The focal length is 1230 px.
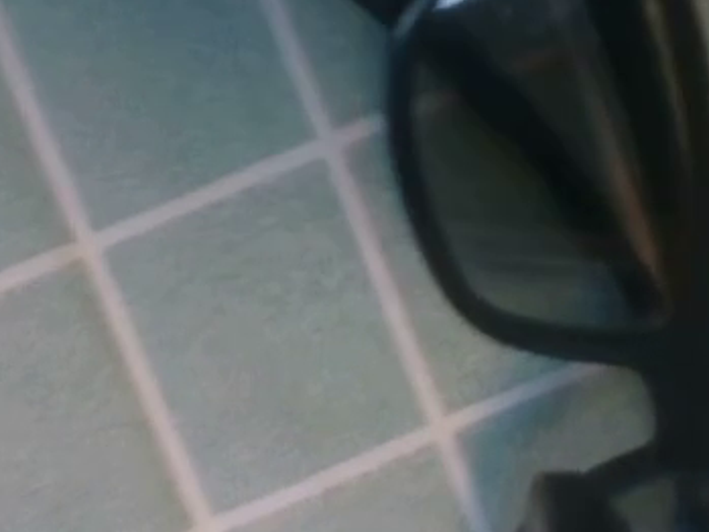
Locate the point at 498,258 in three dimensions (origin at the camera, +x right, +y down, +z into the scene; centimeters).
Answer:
(2.2, -0.1, 19.2)

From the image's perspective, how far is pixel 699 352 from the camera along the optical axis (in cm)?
19.2

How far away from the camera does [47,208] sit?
18.7cm

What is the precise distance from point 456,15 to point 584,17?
0.02 m

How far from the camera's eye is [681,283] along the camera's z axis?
192 millimetres

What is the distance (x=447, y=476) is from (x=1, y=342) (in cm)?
7.3

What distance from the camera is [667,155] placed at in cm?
19.2

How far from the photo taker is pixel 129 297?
0.619ft

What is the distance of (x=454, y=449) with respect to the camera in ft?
0.64

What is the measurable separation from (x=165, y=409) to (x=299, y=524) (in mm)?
28

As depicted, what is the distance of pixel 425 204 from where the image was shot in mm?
191

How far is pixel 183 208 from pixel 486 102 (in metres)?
0.05

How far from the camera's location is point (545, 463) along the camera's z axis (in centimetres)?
19.5

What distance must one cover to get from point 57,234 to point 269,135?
0.04 m

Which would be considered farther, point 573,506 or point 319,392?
point 319,392

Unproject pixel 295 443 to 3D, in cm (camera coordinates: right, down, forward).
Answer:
(-0.9, 2.8, 19.1)

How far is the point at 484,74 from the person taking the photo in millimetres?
190

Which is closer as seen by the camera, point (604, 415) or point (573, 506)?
point (573, 506)

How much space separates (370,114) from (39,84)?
0.165 ft

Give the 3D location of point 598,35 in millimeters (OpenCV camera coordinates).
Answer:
(37, -35, 191)
